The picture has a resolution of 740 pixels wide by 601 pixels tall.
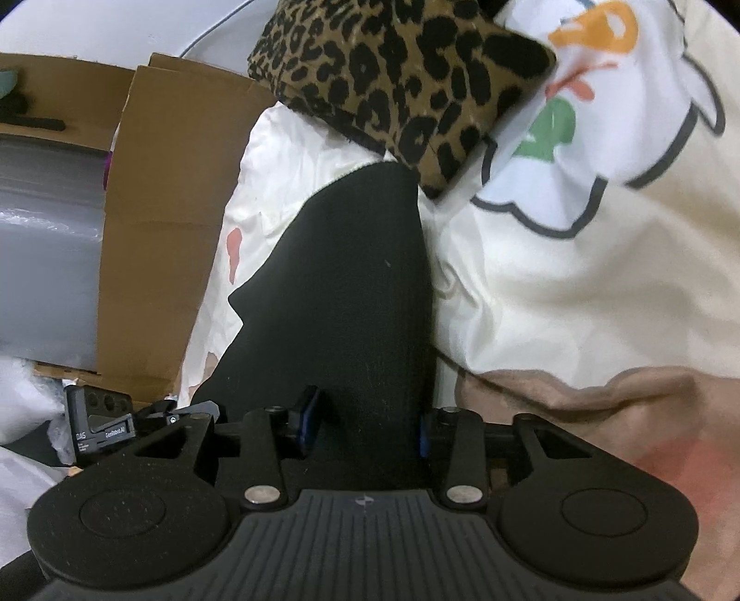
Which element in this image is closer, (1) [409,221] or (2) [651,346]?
(2) [651,346]

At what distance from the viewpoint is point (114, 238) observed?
0.439 m

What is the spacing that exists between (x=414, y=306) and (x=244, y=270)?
304 mm

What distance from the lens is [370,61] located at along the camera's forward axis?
152mm

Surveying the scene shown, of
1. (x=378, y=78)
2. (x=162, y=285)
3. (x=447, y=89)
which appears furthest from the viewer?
(x=162, y=285)

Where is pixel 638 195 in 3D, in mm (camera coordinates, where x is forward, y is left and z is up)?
(72, -80, 34)

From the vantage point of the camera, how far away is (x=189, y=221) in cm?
47.6

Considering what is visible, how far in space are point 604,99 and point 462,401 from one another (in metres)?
0.134

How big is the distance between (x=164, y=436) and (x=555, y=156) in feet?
0.471

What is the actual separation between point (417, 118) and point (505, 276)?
9.3cm

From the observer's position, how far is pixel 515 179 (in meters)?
0.120

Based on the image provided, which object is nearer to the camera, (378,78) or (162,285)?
(378,78)

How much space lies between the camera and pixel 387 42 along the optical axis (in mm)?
137

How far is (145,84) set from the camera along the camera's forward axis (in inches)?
10.75

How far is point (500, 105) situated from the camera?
112 millimetres

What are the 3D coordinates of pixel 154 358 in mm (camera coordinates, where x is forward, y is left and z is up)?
(710, 515, -113)

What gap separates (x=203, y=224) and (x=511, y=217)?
1.646ft

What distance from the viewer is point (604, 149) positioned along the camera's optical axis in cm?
8.5

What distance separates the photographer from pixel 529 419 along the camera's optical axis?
86 millimetres

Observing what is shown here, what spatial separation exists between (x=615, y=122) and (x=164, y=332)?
79.1 cm

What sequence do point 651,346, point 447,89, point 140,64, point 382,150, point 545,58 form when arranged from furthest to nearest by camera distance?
1. point 140,64
2. point 382,150
3. point 447,89
4. point 545,58
5. point 651,346

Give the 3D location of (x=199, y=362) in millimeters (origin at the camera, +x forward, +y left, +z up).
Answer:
(492, 264, -79)

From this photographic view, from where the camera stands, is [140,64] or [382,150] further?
[140,64]
